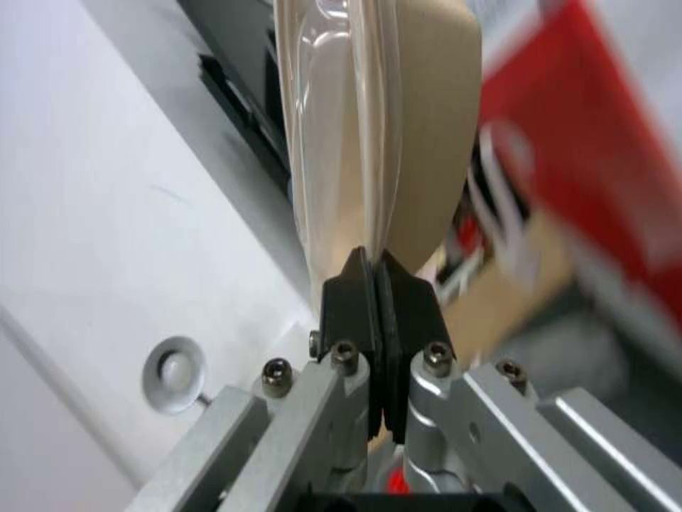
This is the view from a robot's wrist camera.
From the camera, how far is the lid @ (425, 128)? No need to be exact. Write numbers in words.
fourteen centimetres
Which is the more distant of the spot at pixel (127, 117) and the spot at pixel (417, 89)?
the spot at pixel (127, 117)
Straight-line distance, the lid @ (425, 128) to the spot at pixel (235, 139)? No need to be exact. Write numbers in words.
one hundred centimetres
Distance between the spot at pixel (244, 226) and the spot at pixel (207, 320) please
No need to be exact. Write numbers in words.
twenty-six centimetres
Give me the range from the camera to the spot at pixel (235, 139). No need to be exact. Write numbers in words.
one hundred four centimetres
So how far away from us is the spot at pixel (137, 290) in this picture? No need to be exact. Write numbers in words.
one hundred one centimetres
At what distance from the camera does the spot at pixel (244, 226) appear? No need to be exact. Write numbers in words.
ninety centimetres
